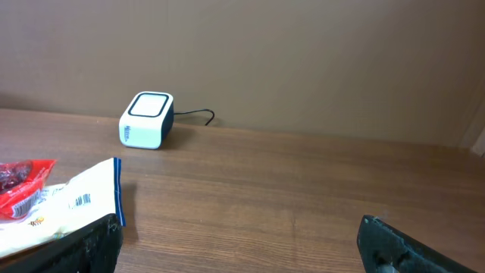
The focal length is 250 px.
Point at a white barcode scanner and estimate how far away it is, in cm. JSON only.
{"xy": [147, 117], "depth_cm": 50.0}
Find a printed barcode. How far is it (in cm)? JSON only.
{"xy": [20, 208], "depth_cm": 27.7}
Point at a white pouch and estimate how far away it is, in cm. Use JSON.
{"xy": [74, 202], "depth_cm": 29.6}
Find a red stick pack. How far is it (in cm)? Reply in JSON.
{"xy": [24, 174], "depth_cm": 31.4}
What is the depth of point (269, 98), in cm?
60.4
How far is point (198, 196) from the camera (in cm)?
38.6
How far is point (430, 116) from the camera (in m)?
0.584
